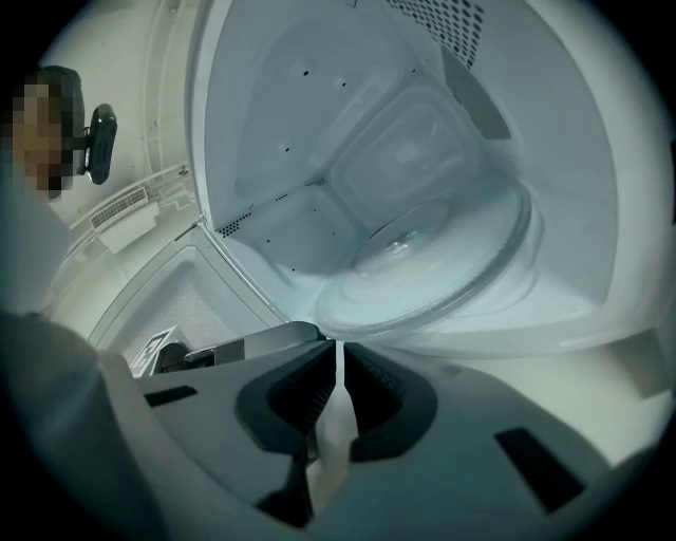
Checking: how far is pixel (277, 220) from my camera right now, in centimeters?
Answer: About 26.0 centimeters.
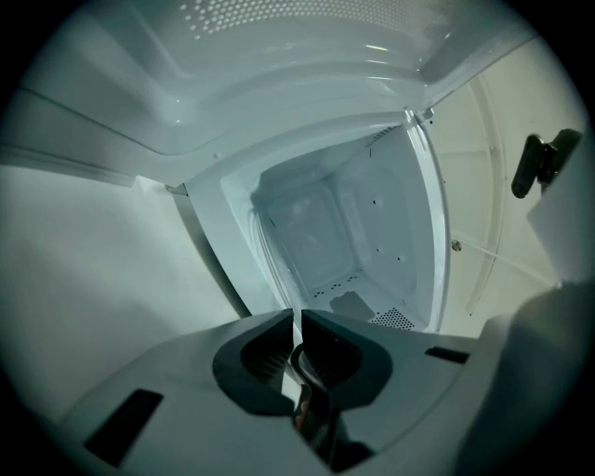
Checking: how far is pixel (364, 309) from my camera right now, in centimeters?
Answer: About 24.3 centimeters.
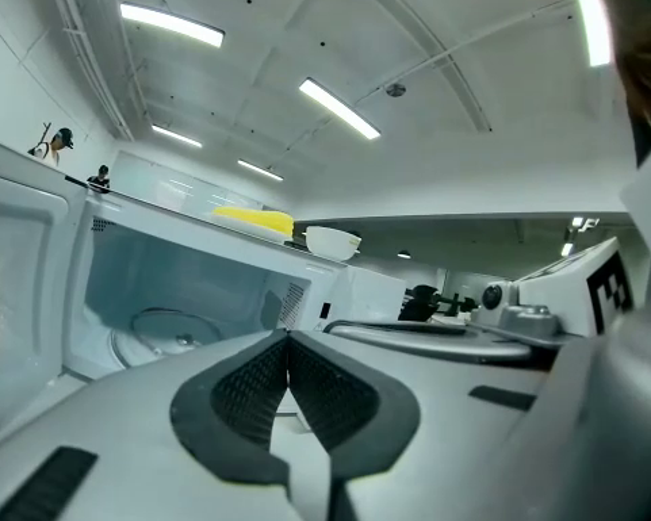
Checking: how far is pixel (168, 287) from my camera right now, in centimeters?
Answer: About 37.1 centimeters.
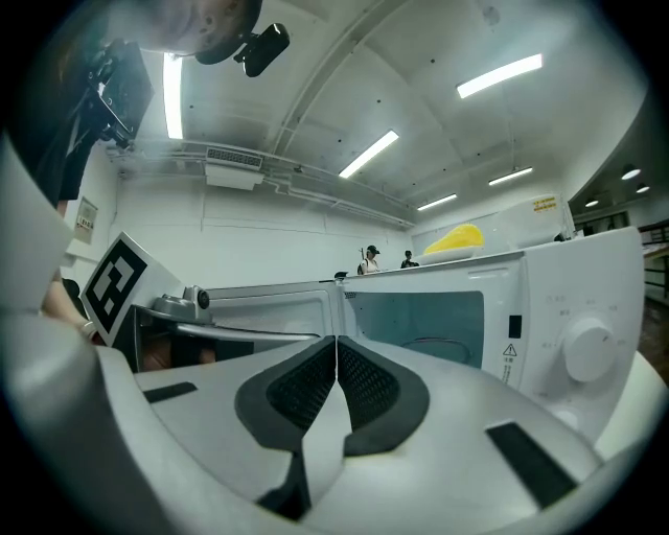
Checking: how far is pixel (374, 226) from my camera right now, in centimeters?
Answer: About 441.9 centimeters.
